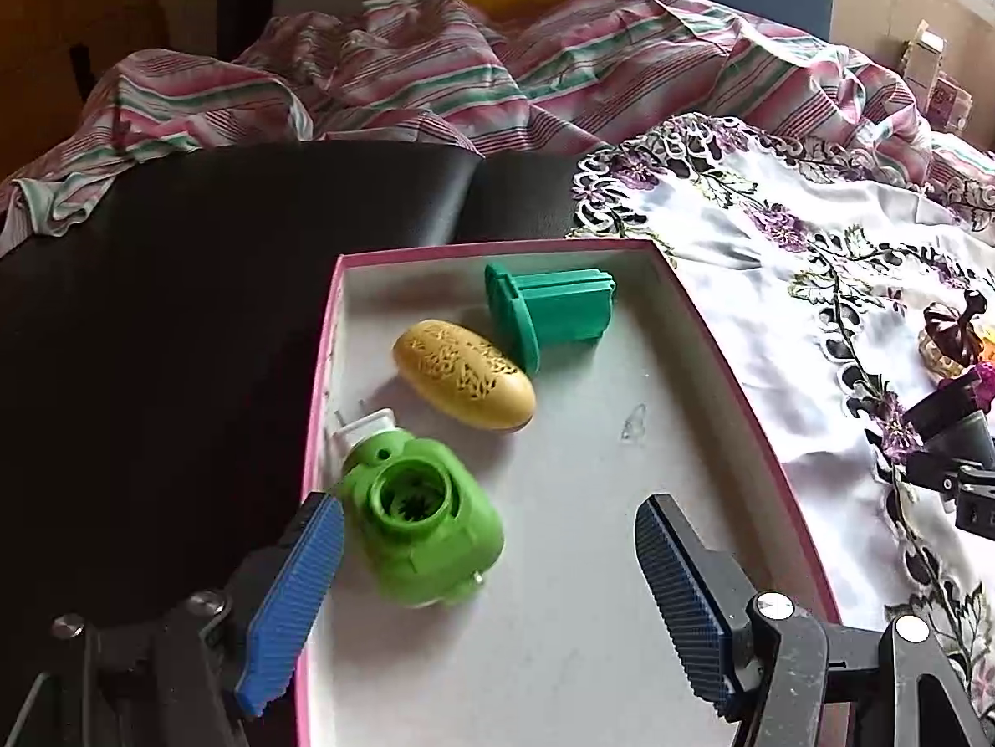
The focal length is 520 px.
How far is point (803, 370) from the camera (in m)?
0.273
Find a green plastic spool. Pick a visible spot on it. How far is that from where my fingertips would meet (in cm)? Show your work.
Where the fingertips would meet: pixel (486, 497), depth ≈ 13.1 cm
Green plastic spool: pixel (535, 309), depth ≈ 24.5 cm
Ahead = object depth - fingertip depth = 24.5 - 13.1 = 11.4 cm
Right of the fingertips ≈ 2.3 cm
Down from the fingertips ≈ -6.1 cm
Total distance = √(ahead² + right² + down²) = √(11.4² + 2.3² + (-6.1)²) = 13.1 cm
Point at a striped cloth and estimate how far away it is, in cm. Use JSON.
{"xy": [628, 55], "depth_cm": 58.5}
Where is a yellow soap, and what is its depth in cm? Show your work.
Location: (456, 369)
Edges: (440, 410), (490, 343)
Apparent size = √((490 - 440)² + (410 - 343)²) = 84 px
Actual size ≈ 3.7 cm
Depth = focal length · actual size / apparent size = 520 · 3.7 / 84 = 22.9 cm
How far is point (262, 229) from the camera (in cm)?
36.3
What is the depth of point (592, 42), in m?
0.604
